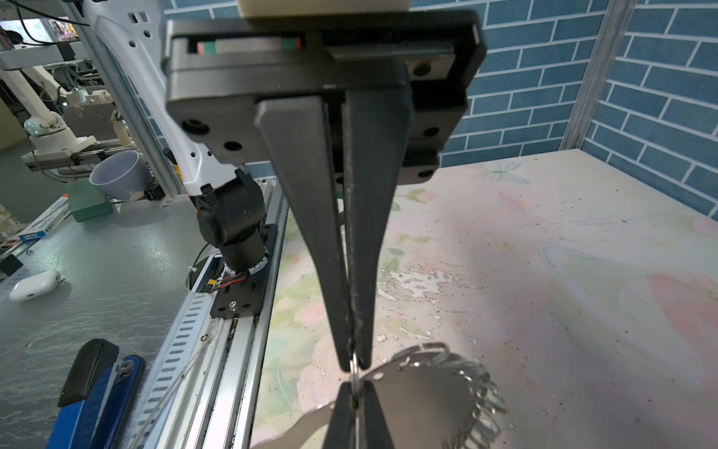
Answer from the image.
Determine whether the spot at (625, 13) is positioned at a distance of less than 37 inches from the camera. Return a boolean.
true
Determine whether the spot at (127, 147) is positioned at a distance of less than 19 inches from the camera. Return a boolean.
false
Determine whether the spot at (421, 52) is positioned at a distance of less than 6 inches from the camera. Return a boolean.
true
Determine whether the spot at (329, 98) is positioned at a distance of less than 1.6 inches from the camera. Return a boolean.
false
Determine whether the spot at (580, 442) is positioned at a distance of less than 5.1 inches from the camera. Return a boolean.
false
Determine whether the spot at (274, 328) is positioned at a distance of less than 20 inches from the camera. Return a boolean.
true
